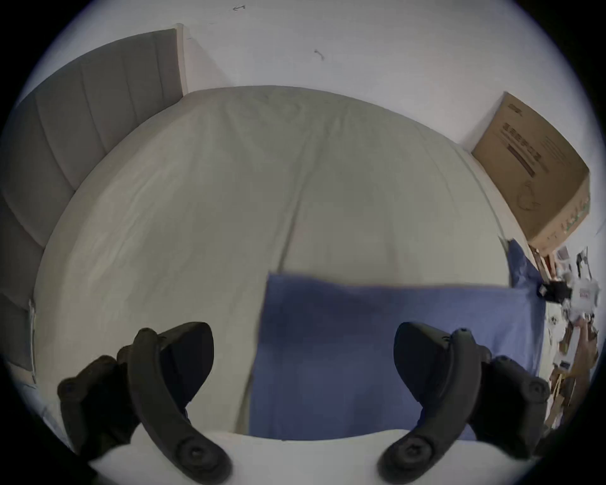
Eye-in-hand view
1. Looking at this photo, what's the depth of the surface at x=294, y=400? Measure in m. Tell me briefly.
From where the picture was taken, the surface at x=294, y=400 is about 0.100 metres away.
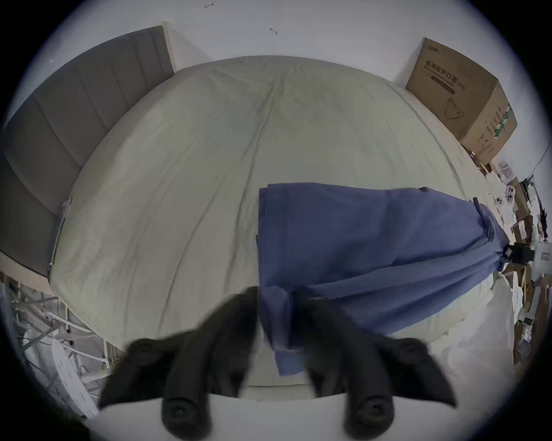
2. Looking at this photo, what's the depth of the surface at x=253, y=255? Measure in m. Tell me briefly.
From where the picture was taken, the surface at x=253, y=255 is about 0.150 metres away.
